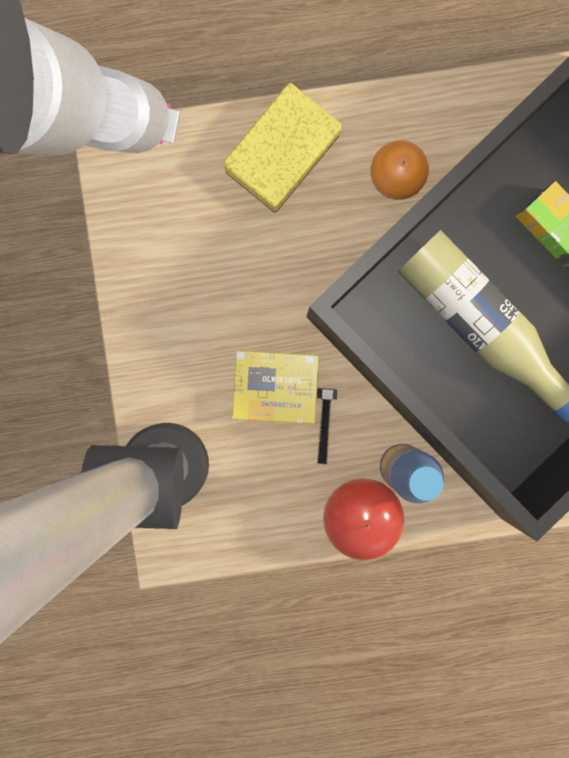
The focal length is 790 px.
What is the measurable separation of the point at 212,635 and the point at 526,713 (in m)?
0.625

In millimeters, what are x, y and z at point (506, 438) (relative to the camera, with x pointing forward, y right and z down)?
(839, 236, 63)

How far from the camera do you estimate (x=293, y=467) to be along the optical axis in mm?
842

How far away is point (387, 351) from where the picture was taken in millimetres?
840

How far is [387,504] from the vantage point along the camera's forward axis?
2.541 feet

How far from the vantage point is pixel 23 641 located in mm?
1526

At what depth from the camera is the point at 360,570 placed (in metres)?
1.526

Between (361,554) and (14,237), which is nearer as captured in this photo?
(361,554)

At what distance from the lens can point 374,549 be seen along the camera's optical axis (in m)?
0.772

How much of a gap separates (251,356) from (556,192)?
35.3cm

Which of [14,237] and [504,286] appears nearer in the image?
[504,286]

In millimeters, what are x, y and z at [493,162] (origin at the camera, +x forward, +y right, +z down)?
(840, 222, -231)

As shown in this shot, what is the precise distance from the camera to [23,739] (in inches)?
60.05

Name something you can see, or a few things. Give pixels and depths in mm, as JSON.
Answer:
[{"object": "bottle", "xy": [484, 319], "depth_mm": 780}, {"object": "bolt", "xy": [324, 422], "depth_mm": 828}]

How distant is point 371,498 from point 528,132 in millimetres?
424

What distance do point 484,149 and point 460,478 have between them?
13.34 inches

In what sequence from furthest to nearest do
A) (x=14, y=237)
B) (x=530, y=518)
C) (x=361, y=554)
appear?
(x=14, y=237) > (x=361, y=554) > (x=530, y=518)

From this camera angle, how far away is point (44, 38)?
14.62 inches
